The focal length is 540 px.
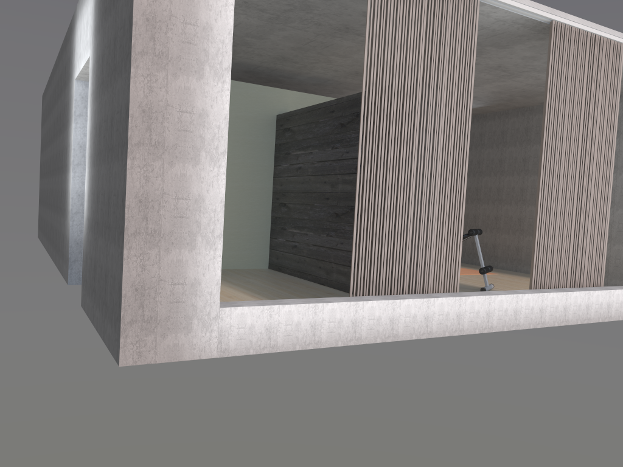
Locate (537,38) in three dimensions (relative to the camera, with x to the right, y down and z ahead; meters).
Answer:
(2.32, -2.00, 5.53)

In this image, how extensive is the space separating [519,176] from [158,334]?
24.8 feet

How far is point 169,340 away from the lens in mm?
3161

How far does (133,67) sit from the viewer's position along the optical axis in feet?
9.68

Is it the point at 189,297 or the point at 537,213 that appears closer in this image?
the point at 189,297

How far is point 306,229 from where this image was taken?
665 centimetres

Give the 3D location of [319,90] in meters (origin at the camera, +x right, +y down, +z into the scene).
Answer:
(0.12, -2.29, 8.67)

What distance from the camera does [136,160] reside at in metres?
3.00

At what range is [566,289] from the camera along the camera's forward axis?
512 cm

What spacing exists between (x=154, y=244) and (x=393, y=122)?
6.72ft

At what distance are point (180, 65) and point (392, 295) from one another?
228cm

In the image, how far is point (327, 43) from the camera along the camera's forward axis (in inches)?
241

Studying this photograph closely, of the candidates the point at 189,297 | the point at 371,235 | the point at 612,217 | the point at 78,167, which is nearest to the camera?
the point at 189,297

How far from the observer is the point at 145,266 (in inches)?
121

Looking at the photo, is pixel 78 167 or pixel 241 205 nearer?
pixel 78 167

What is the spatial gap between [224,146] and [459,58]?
229cm

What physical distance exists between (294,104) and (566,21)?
370 centimetres

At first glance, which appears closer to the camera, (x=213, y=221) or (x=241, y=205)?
(x=213, y=221)

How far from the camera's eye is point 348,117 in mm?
5903

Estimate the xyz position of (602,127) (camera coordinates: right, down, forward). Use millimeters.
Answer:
(2891, -1050, 5369)

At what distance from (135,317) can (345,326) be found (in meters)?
1.44

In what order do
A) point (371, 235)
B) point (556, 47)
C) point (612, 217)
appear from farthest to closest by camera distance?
point (612, 217)
point (556, 47)
point (371, 235)

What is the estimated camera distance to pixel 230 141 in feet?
23.6
